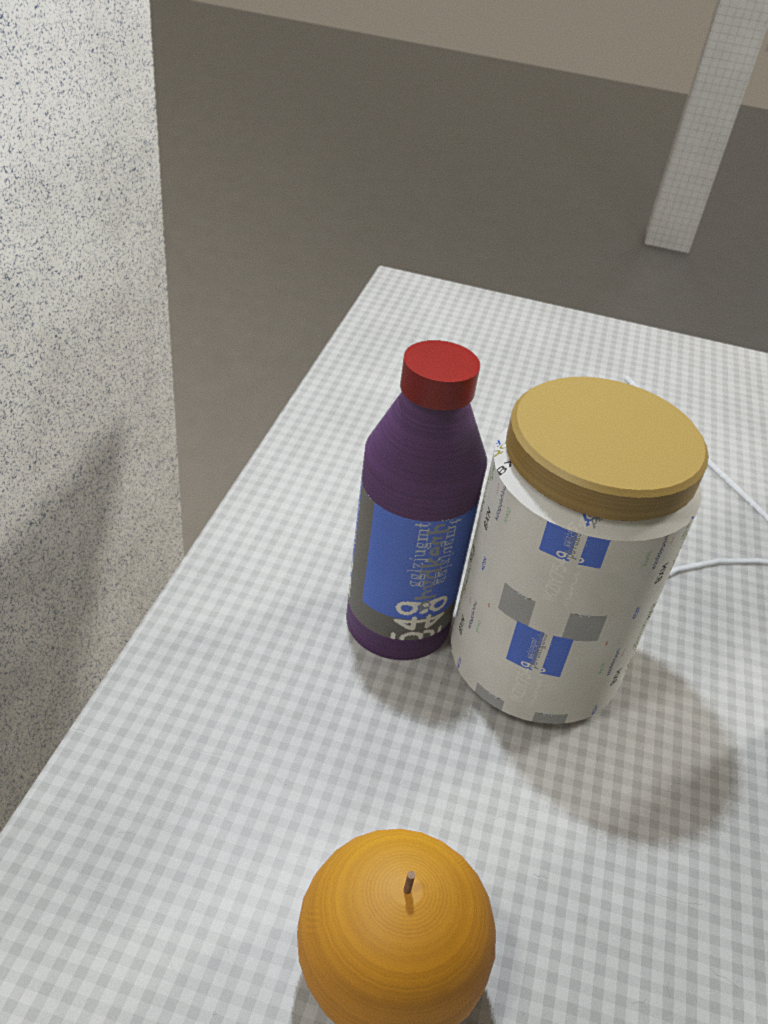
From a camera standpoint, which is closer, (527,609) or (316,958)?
(316,958)

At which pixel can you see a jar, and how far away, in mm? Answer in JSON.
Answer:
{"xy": [574, 545], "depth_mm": 330}

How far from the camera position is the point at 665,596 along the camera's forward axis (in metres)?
0.476

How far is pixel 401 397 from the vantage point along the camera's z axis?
355 millimetres

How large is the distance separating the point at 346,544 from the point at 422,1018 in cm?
25.3

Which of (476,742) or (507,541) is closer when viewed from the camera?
(507,541)

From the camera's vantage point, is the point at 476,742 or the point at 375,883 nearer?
the point at 375,883

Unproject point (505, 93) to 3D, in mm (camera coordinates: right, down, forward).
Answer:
(548, -1886, 4034)

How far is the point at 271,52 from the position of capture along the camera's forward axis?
4.136 m

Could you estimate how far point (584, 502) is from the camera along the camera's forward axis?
0.321m

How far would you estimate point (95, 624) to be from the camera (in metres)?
0.853

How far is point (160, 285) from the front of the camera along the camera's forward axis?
0.801m

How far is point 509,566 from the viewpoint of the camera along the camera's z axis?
35.5 centimetres

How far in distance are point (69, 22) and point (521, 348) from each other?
369mm

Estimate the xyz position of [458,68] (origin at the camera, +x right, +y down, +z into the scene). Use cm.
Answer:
(35.4, -210.9, 425.6)

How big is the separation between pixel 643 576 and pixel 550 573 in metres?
0.035

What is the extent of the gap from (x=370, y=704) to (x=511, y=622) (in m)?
0.080

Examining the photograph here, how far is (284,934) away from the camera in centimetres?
32.4
